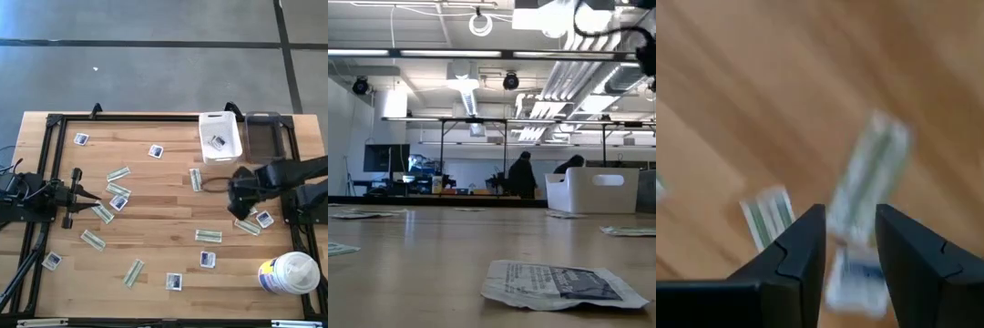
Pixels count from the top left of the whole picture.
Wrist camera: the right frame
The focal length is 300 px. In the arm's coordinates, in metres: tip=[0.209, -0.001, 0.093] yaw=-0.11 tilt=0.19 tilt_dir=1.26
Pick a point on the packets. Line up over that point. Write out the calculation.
Packets: pixel (868, 178)
Going straight down, the gripper lands at: (835, 164)
Error right in the image ≈ 0.025 m
Error up in the image ≈ -0.010 m
Image right, in the arm's axes = (cos(yaw), sin(yaw)) = (cos(-0.11), sin(-0.11)) = (0.994, -0.110)
Image up, in the arm's axes = (-sin(yaw), cos(yaw)) = (0.110, 0.994)
Move = error right × image right + error up × image up = 0.025 × (0.994, -0.110) + (-0.010) × (0.110, 0.994) = (0.024, -0.013) m
New position = tip + move = (0.209, -0.001) + (0.024, -0.013) = (0.233, -0.014) m
Length of the move = √(0.024² + (-0.013)²) = 0.027 m
Lined up to begin with (within 0.02 m)? 0.027 ≥ 0.02, so no
